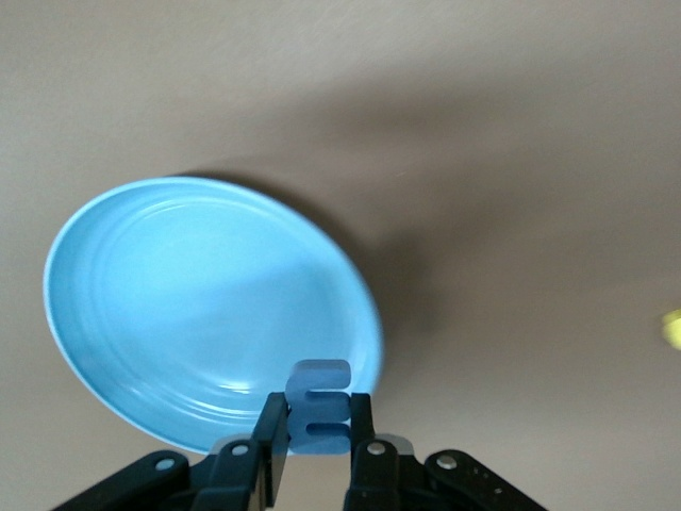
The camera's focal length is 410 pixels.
[request] Give me the direct distance from the blue plate @ <161, 297> to the surface at <550, 460>. [cm]
[reply] 28.8
[request] Give me the direct distance from the surface at <441, 441> to the surface at <53, 205>. [cm]
[reply] 29.2
[request] Give me the direct distance from the surface at <83, 374> to the surface at <187, 374>. [cm]
[reply] 6.3
[request] Give me the direct distance from the surface at <471, 51> to the surface at <584, 94>. [cm]
[reply] 5.6
